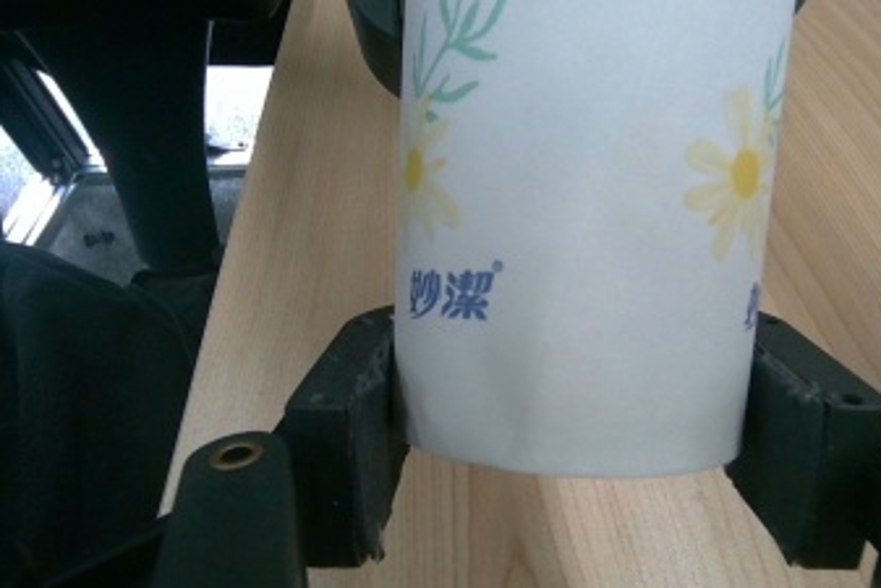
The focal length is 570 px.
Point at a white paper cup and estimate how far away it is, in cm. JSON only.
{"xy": [592, 108], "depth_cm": 6.1}
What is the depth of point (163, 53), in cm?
34.7
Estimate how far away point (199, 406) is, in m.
0.184
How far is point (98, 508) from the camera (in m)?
0.208
